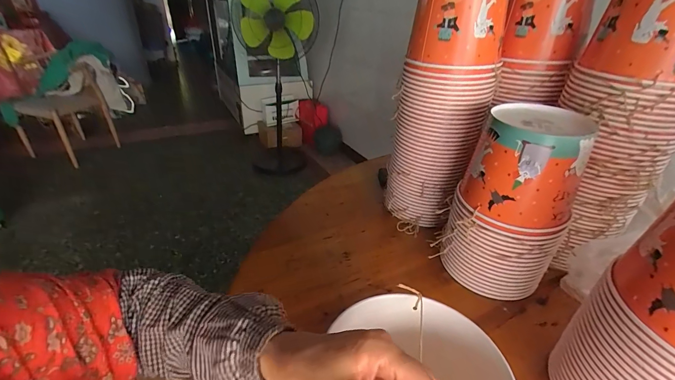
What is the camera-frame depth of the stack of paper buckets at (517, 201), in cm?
50.4
